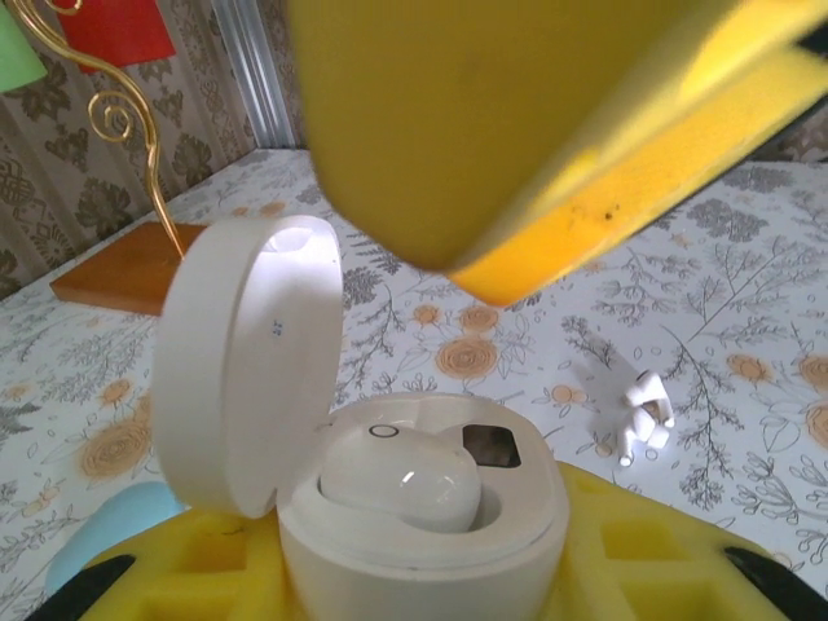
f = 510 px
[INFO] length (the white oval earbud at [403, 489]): 0.8 in
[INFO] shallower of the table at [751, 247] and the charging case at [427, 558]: the charging case
